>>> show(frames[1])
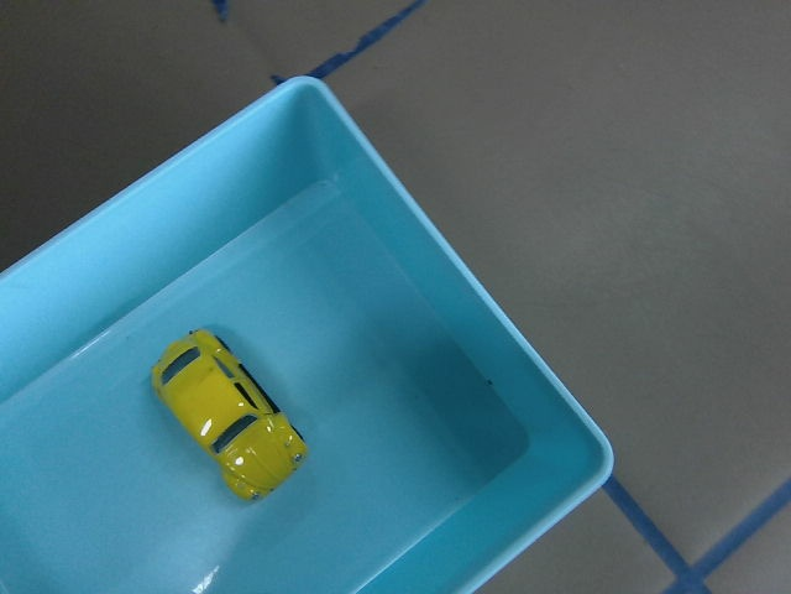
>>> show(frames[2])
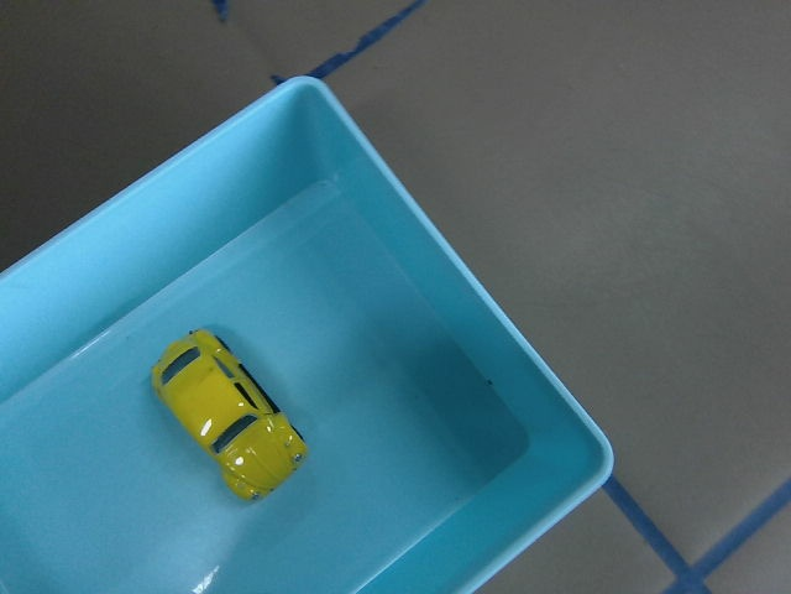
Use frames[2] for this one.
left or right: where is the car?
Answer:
Left
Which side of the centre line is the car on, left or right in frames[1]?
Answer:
Left
